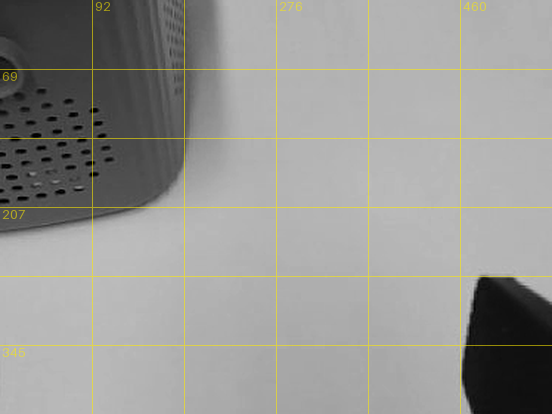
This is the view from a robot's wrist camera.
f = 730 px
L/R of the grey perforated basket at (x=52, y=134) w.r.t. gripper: left
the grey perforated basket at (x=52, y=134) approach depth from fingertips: 24.6 centimeters
